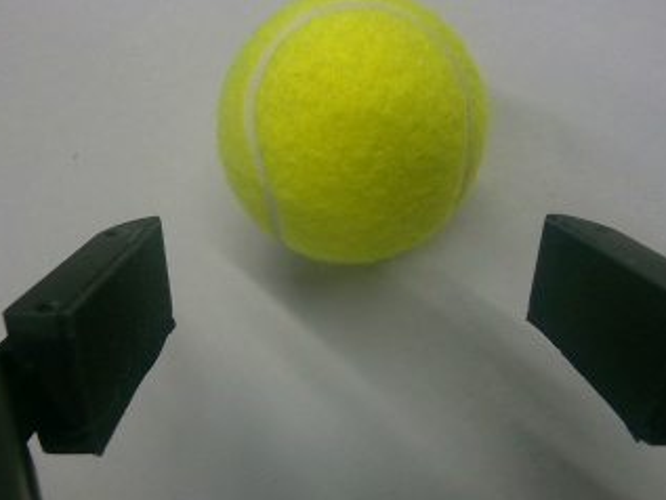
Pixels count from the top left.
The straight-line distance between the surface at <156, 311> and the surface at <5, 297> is 10.4cm.
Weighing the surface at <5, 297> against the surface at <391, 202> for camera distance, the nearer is the surface at <391, 202>.
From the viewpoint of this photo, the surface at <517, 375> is 11.6cm away.
